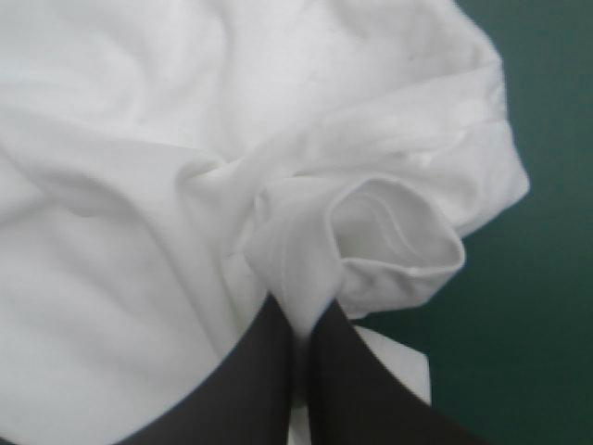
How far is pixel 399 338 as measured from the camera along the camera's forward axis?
18.3 centimetres

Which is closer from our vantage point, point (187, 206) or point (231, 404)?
point (231, 404)

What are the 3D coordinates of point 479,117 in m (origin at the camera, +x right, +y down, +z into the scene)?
(0.062, -0.028, 0.154)

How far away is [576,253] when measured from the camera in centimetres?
16.5

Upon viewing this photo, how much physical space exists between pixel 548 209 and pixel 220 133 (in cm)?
12.2

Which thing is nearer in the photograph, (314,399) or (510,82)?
(314,399)

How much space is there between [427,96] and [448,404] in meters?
0.122

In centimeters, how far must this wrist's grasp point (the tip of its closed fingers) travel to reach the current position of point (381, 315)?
6.8

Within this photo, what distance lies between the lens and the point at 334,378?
0.255 ft

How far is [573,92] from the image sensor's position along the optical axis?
0.154 m

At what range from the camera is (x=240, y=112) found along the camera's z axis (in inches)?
6.69

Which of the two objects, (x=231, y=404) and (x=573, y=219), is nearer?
(x=231, y=404)

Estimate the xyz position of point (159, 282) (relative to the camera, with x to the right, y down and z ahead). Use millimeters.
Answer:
(-55, 33, 186)

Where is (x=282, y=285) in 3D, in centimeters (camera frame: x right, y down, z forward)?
(-0.3, 2.1, 11.1)

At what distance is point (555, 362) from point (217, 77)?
0.547 ft

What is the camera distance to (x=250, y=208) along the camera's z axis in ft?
0.546

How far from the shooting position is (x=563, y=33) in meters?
0.151

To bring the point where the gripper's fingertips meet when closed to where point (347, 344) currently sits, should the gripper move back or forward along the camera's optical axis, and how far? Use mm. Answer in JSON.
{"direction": "back", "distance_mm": 33}

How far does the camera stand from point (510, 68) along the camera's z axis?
15.6 centimetres

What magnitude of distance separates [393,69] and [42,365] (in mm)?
192

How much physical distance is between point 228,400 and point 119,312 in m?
0.138

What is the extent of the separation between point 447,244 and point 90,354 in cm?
15.5

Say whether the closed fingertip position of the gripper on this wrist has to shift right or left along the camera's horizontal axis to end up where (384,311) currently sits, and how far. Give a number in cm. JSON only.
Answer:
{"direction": "right", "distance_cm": 3.4}

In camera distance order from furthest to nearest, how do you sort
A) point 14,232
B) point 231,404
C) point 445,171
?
point 14,232
point 445,171
point 231,404

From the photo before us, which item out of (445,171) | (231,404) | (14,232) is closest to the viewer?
(231,404)

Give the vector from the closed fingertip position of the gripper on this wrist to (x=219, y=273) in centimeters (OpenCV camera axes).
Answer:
(-3.1, -0.4, 5.3)

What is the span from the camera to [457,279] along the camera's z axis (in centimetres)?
17.4
